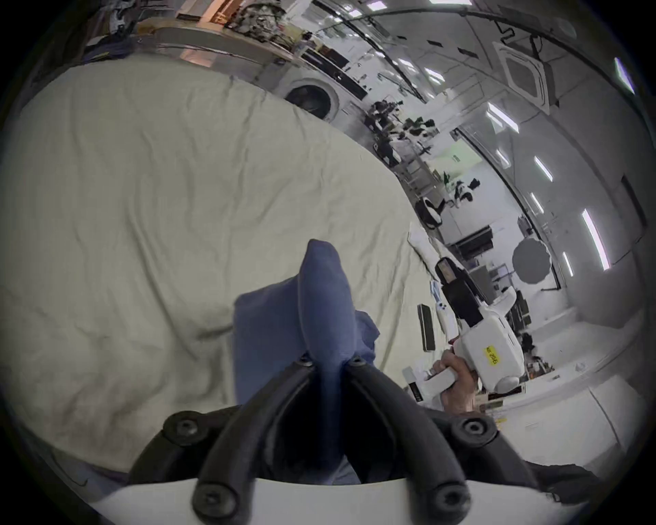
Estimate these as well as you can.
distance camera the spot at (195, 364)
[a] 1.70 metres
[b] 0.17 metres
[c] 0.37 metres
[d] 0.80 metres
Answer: [b] 0.17 metres
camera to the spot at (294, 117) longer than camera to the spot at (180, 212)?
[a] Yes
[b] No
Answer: [a] Yes
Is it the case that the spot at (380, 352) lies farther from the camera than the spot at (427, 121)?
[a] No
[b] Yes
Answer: [a] No
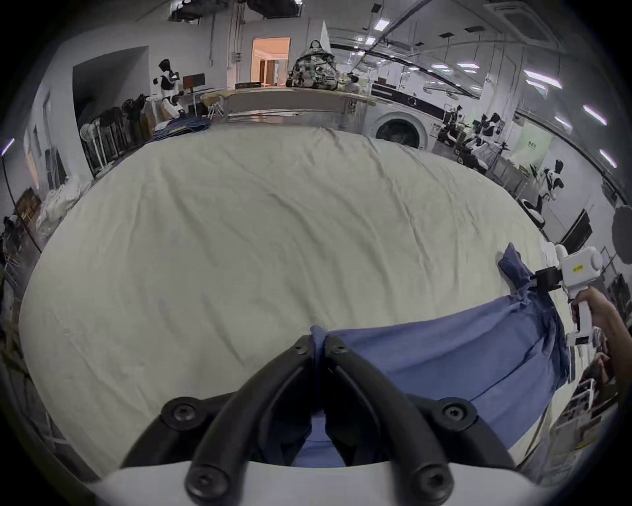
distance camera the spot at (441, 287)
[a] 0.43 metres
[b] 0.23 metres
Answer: [b] 0.23 metres
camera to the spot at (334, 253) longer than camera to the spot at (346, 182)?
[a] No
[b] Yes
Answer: [a] No
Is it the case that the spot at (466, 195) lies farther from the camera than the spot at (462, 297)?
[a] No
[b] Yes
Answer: [b] Yes
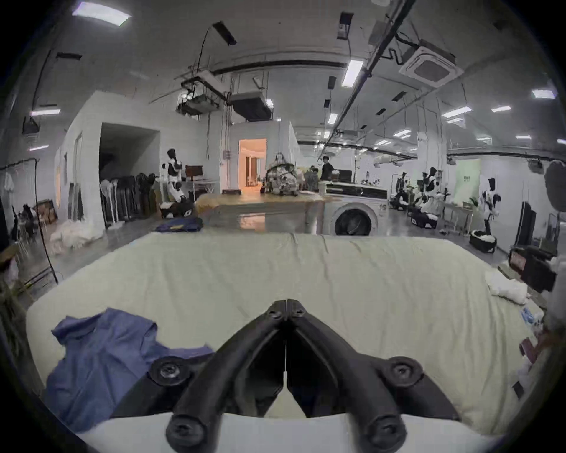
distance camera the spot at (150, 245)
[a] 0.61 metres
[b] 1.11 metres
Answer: [a] 0.61 metres
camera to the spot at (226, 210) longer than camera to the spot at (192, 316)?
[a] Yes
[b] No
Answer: [a] Yes
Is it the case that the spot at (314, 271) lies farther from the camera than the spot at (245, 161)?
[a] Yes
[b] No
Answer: [b] No
